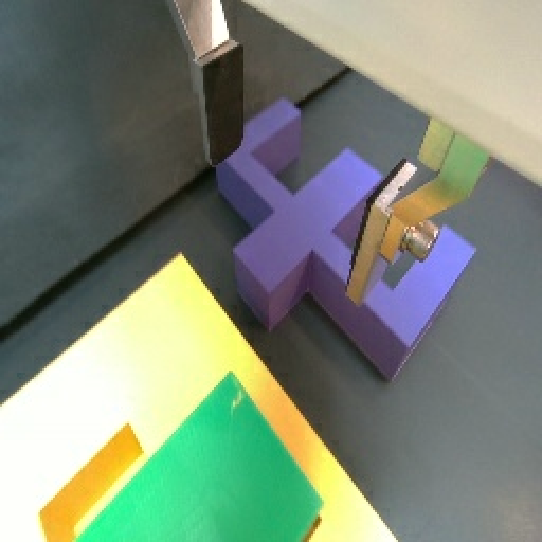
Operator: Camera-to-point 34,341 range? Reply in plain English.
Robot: 7.6 inches.
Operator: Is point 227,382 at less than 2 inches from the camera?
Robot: No
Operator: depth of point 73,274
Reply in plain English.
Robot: It's roughly 8.5 inches from the lens.
